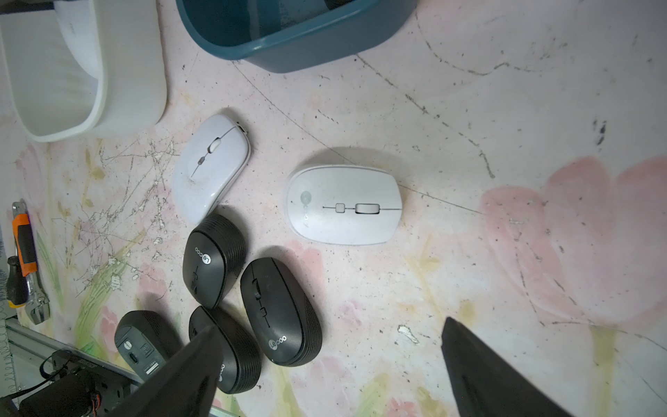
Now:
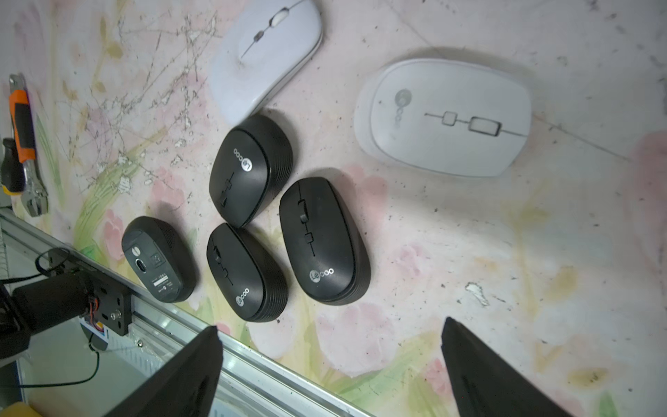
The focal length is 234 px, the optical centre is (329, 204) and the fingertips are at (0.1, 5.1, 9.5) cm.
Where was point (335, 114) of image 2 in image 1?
[271, 204]
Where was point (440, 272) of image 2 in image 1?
[376, 320]
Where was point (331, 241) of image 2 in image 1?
[281, 312]
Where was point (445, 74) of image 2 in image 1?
[331, 176]
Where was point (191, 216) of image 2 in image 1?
[174, 302]
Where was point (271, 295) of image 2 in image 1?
[244, 366]
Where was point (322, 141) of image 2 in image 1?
[266, 225]
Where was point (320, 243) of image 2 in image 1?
[272, 315]
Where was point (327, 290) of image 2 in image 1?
[285, 355]
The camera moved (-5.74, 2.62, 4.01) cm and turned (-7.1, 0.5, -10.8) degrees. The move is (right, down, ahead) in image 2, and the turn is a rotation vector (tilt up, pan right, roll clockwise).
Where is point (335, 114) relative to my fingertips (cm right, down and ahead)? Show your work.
Same point in image 1: (271, 204)
Lens distortion: small
Without the rotation = (271, 204) rotated by (7.1, -0.5, 10.8) degrees = (272, 164)
Parallax in x = 272 - 335 = -63 px
Pixels from centre = 272 - 329 = -57 px
Depth = (focal length · move right - pixels from centre · move ahead) / parallax = (234 · (-5.74) - (-57) · 4.01) / (-63) = (-1343.16 - (-228.57)) / (-63) = -1114.59 / (-63) = 17.7 cm
Right of the camera ≈ 0.4 cm
Down from the camera ≈ -6.3 cm
Offset = (right, down, depth) - fingertips = (0.4, -6.3, 17.7) - (0.1, 5.1, 9.5) = (0.3, -11.4, 8.2) cm
Between the fingers? no
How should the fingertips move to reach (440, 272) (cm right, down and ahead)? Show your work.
Same point in image 1: (376, 320)
Lens distortion: small
Without the rotation = (376, 320) rotated by (7.1, -0.5, 10.8) degrees = (353, 292)
Parallax in x = 353 - 440 = -87 px
Pixels from centre = 353 - 329 = 24 px
Depth = (focal length · move right - pixels from centre · move ahead) / parallax = (234 · (-5.74) - 24 · 4.01) / (-87) = (-1343.16 - 96.24) / (-87) = -1439.4 / (-87) = 16.5 cm
Right of the camera ≈ 7.9 cm
Down from the camera ≈ 4.5 cm
Offset = (right, down, depth) - fingertips = (7.9, 4.5, 16.5) - (0.1, 5.1, 9.5) = (7.8, -0.6, 7.0) cm
Between the fingers? no
